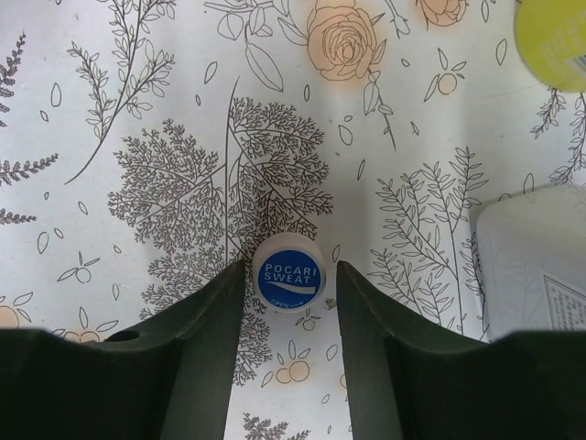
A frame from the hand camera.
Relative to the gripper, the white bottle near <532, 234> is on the right.
